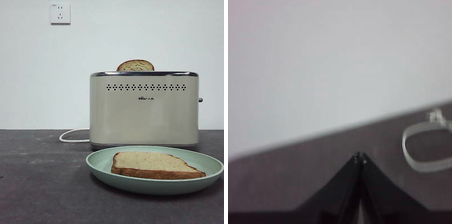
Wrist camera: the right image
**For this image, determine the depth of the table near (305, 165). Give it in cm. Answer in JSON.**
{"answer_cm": 68.0}

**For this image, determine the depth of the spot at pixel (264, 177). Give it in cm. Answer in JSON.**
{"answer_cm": 67.9}

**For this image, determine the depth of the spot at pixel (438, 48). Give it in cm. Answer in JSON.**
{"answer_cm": 78.6}

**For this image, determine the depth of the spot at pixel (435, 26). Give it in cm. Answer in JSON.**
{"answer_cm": 76.1}

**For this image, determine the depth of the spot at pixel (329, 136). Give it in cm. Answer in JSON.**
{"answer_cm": 80.6}

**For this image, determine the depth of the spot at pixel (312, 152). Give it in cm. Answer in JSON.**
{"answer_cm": 73.6}

